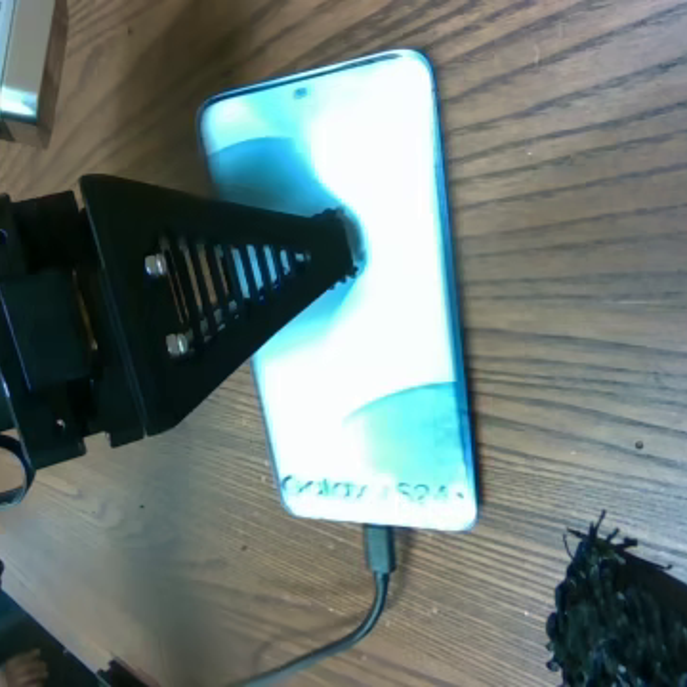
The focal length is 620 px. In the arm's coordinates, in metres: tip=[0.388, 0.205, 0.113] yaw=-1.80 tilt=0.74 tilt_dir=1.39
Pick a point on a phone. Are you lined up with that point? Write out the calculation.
Phone: pixel (321, 140)
Going straight down, the gripper lands at: (565, 323)
Offset right in the picture ≈ -0.081 m
Offset up in the picture ≈ 0.044 m
Picture right, in the arm's axes = (cos(yaw), sin(yaw)) = (cos(-1.80), sin(-1.80)) = (-0.227, -0.974)
Picture up, in the arm's axes = (-sin(yaw), cos(yaw)) = (0.974, -0.227)
Move = offset right · picture right + offset up · picture up = -0.081 · (-0.227, -0.974) + 0.044 · (0.974, -0.227) = (0.061, 0.069) m
New position = tip + move = (0.388, 0.205) + (0.061, 0.069) = (0.449, 0.274) m
Length of the move = √(0.061² + 0.069²) = 0.092 m
Lined up (within 0.02 m)? 0.092 ≥ 0.02, so no
